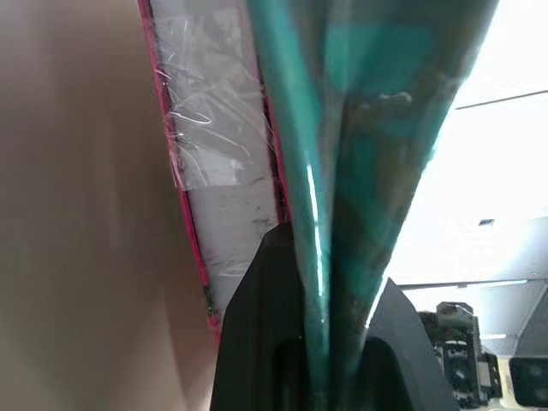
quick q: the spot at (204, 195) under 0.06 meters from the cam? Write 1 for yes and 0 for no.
0
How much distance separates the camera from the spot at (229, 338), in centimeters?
6.0 centimeters
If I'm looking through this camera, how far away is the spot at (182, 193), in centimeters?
9.4 centimeters
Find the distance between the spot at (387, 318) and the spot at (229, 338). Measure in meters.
0.029 meters
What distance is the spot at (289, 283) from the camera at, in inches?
2.6 inches
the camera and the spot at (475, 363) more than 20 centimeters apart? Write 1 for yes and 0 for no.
1
